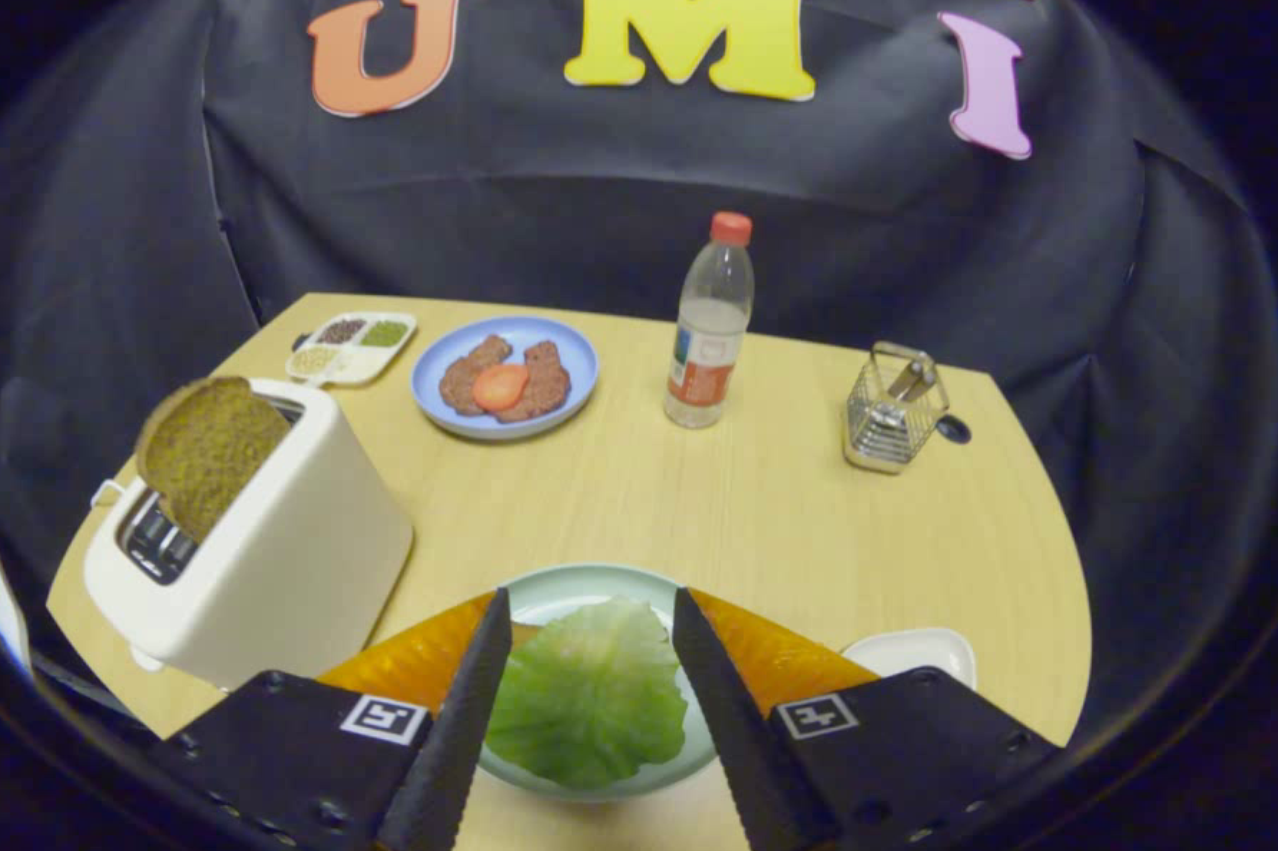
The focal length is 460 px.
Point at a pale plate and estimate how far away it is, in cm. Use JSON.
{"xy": [555, 590], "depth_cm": 30.2}
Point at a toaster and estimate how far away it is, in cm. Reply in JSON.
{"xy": [248, 601], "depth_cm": 15.8}
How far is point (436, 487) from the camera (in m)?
0.395
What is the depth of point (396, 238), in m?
0.703
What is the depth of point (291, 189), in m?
0.626
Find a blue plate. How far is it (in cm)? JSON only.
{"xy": [522, 328], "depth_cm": 58.2}
